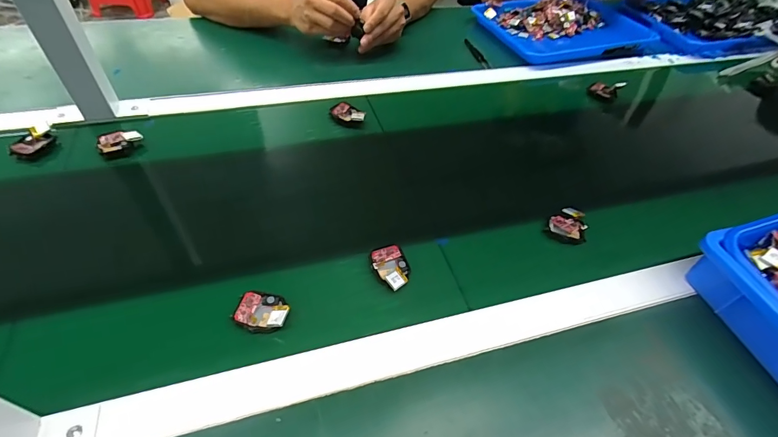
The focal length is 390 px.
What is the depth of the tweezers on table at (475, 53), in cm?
76.0
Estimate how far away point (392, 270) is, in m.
0.410
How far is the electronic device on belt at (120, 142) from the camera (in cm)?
51.7
